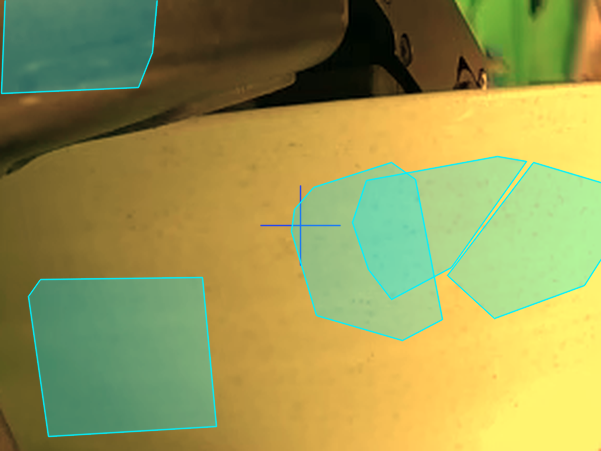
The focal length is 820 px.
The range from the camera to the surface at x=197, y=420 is 9.1 centimetres.
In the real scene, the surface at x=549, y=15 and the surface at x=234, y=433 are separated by 113.9 centimetres, point to point.
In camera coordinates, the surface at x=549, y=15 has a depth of 112.9 centimetres.
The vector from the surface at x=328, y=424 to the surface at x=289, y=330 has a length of 1.4 centimetres.
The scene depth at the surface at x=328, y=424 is 9.2 centimetres.
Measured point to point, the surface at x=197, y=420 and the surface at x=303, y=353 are 1.5 centimetres apart.
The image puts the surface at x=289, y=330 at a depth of 8.6 centimetres.
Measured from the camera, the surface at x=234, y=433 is 9.2 centimetres away.
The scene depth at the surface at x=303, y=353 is 8.7 centimetres.
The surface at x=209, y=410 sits 9.0 centimetres from the camera.
